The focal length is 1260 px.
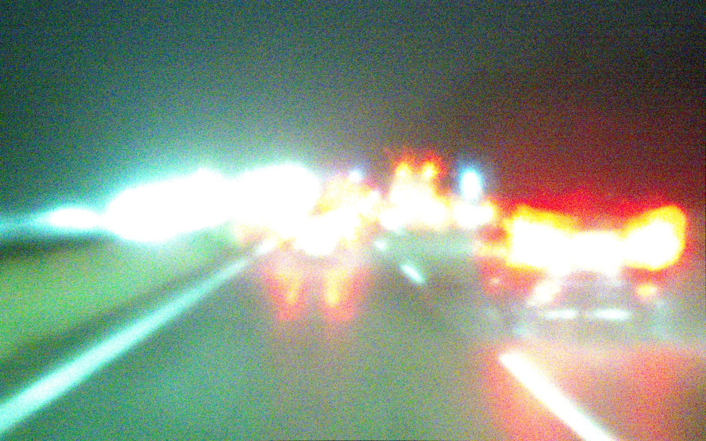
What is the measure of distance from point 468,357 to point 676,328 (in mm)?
2262

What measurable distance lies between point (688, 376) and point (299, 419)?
4.00 m

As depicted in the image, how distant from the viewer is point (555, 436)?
8.22m

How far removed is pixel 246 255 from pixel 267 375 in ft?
57.6

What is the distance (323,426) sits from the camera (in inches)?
340

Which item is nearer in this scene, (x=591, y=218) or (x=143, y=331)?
(x=591, y=218)

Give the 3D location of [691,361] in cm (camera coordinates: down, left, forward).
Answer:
(140, -331, 1223)

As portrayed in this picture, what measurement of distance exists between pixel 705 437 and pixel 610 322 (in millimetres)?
4511

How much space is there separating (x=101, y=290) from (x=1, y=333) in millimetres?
5241

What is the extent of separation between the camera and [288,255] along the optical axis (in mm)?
28624

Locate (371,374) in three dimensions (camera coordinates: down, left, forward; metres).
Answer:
(1.42, -0.19, 11.39)

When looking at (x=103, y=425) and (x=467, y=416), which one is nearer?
(x=103, y=425)

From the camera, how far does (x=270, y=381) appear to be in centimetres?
1080

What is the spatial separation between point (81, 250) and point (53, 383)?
20.2ft

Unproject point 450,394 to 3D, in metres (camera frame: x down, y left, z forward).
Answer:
(1.42, -0.80, 10.06)

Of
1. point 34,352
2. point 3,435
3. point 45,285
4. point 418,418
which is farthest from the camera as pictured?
point 45,285

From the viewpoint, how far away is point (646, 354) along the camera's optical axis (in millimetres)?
13270

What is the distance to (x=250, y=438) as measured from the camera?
8.30 meters

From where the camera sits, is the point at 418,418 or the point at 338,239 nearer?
the point at 418,418

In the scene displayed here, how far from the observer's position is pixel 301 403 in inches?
384

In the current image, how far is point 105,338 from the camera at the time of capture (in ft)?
43.6

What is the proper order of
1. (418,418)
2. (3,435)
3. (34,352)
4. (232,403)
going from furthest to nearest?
(34,352)
(232,403)
(418,418)
(3,435)

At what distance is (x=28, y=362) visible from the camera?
1199 cm
